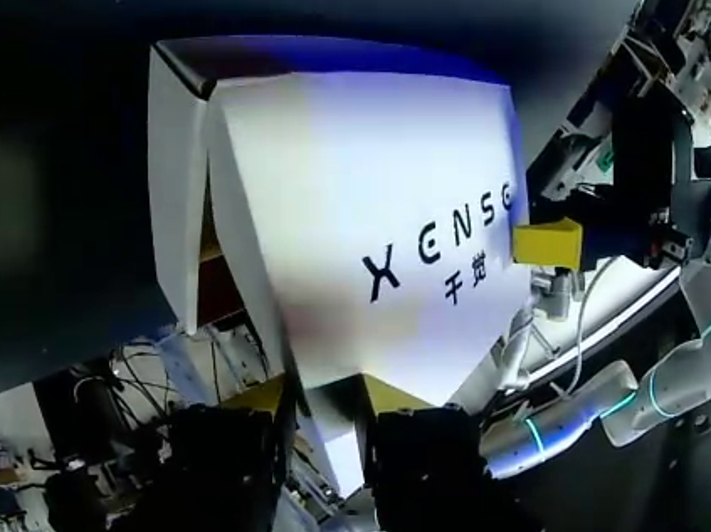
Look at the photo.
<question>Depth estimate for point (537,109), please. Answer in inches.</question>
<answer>around 15.7in</answer>
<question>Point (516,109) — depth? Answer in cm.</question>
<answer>around 34.9cm</answer>
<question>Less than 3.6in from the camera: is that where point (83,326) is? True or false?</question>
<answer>false</answer>
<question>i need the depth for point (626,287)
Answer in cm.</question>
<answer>around 378.1cm</answer>
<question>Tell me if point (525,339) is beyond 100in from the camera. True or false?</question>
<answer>false</answer>
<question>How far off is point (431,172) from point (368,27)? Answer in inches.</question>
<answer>around 3.1in</answer>
